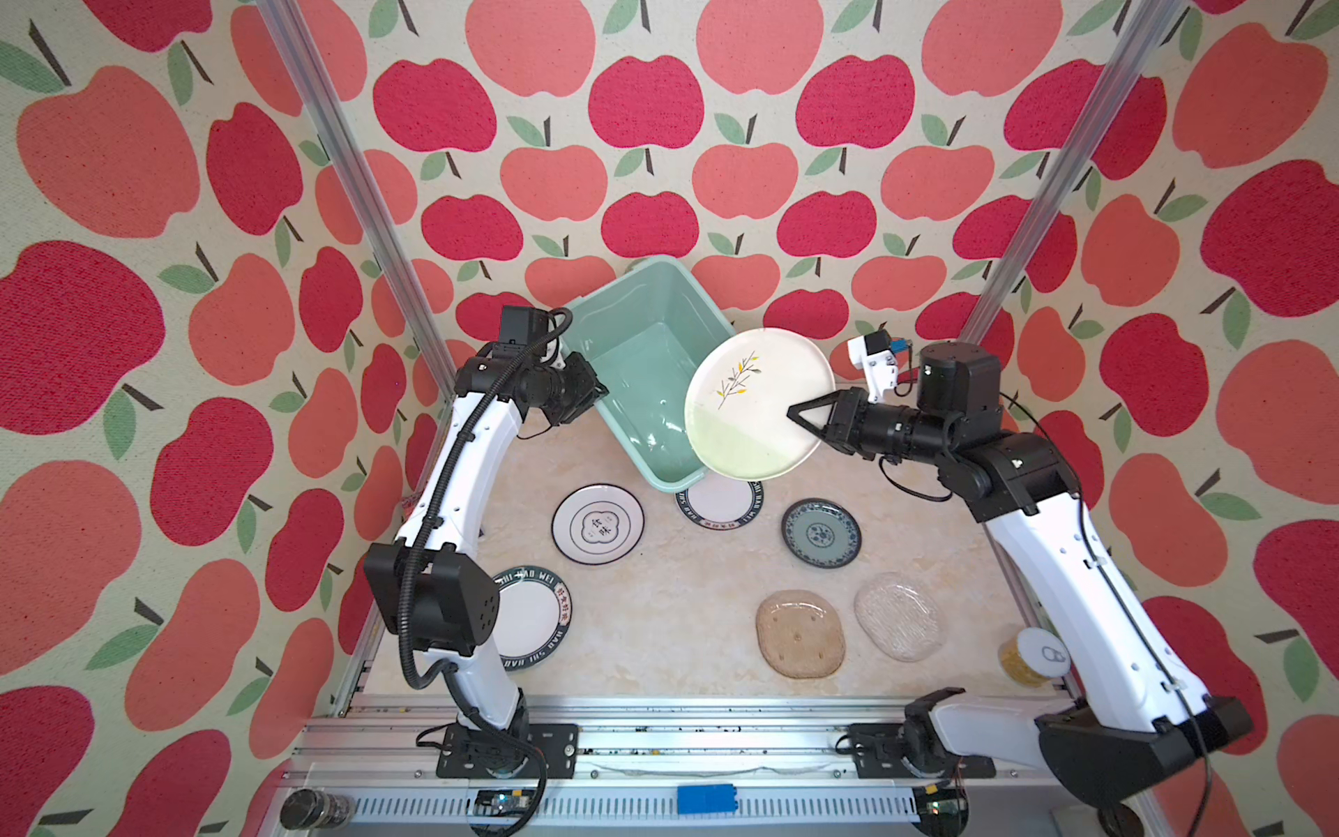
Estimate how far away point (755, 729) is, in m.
0.787
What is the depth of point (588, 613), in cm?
89.1
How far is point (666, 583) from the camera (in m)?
0.935
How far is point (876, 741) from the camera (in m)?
0.757
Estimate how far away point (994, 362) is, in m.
0.468
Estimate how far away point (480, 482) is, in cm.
51.4
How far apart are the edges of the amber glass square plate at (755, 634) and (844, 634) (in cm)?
14.9
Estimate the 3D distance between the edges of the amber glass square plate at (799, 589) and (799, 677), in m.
0.141
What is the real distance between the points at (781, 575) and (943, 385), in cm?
55.4
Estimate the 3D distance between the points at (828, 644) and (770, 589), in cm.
12.9
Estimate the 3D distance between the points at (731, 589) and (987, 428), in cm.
54.7
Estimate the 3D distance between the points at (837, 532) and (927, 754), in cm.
39.2
